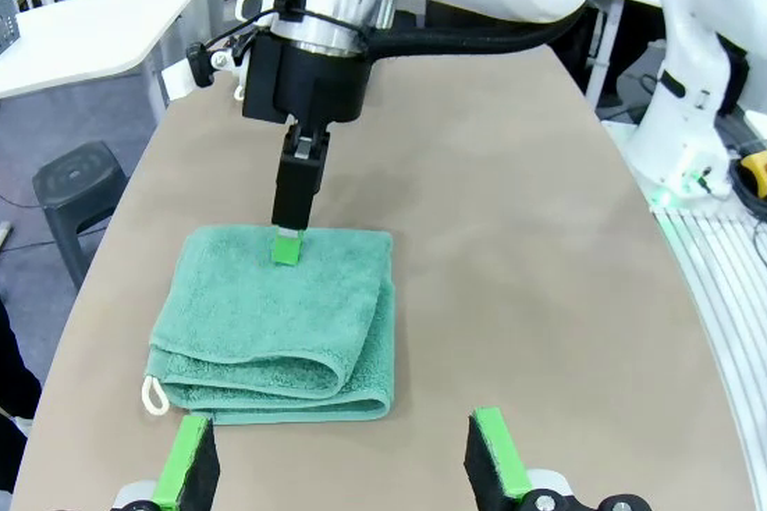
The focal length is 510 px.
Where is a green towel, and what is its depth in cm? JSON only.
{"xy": [261, 341], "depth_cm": 38.1}
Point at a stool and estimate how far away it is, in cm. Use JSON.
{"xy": [81, 185], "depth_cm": 129.4}
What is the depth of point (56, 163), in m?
1.374
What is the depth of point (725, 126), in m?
0.834
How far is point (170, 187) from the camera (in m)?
0.533
